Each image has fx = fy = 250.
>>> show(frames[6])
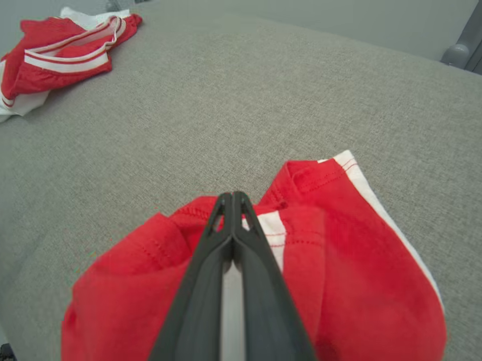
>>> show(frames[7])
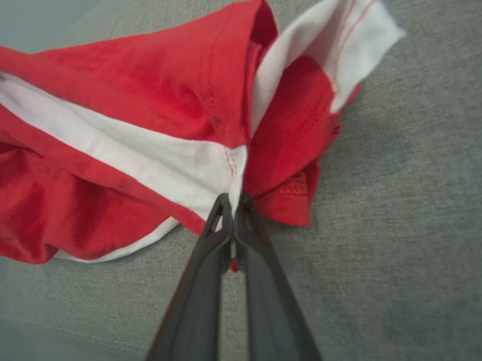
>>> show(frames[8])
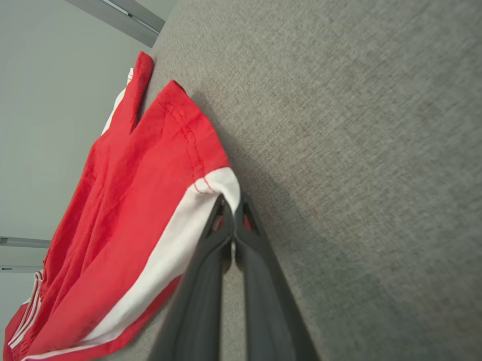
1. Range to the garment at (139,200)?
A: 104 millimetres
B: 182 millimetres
B: 182 millimetres
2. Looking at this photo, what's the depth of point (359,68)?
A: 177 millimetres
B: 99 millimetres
B: 99 millimetres
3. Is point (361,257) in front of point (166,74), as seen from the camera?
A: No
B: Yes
B: Yes
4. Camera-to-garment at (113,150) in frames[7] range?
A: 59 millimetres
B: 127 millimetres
B: 127 millimetres
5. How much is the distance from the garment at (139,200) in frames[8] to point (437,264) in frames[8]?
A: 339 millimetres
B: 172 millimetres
B: 172 millimetres
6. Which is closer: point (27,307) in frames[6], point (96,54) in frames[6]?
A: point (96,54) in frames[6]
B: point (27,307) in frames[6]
B: point (27,307) in frames[6]
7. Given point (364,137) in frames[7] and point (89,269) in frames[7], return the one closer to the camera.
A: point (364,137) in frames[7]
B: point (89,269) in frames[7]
A: point (364,137) in frames[7]
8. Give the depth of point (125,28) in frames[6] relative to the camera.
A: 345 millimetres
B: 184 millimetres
A: 345 millimetres
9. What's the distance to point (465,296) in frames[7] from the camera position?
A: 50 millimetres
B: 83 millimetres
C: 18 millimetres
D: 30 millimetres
B: 83 millimetres
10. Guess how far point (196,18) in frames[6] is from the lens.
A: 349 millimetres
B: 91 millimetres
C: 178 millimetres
A: 349 millimetres
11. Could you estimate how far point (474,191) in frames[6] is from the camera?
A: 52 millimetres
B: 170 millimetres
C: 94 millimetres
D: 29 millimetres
B: 170 millimetres
